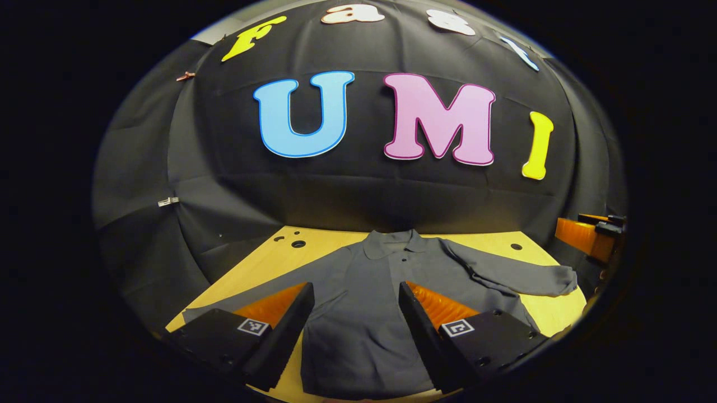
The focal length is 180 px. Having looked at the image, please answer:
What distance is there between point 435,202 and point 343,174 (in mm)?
317

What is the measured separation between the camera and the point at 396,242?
0.59 metres

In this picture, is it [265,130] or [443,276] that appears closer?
[443,276]

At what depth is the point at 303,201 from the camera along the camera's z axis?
638 mm

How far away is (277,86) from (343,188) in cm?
45.1

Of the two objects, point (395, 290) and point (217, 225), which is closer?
point (395, 290)

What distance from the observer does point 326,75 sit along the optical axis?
384 millimetres

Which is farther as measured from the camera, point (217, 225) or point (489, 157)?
point (217, 225)

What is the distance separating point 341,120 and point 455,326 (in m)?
0.53

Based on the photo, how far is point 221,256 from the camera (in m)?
0.62

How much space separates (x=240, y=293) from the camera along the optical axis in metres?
0.34

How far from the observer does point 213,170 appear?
0.58 meters

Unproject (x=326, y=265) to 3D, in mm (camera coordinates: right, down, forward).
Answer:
(-87, 196, 480)

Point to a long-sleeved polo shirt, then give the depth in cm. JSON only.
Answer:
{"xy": [364, 302], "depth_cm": 34.4}

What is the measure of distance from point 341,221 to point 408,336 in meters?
0.51

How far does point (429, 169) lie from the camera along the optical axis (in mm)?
495

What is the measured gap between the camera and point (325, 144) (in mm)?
493

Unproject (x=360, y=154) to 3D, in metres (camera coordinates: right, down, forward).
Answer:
(0.009, -0.167, 0.504)

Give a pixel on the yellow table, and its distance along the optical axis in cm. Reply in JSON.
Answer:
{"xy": [262, 263], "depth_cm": 49.4}
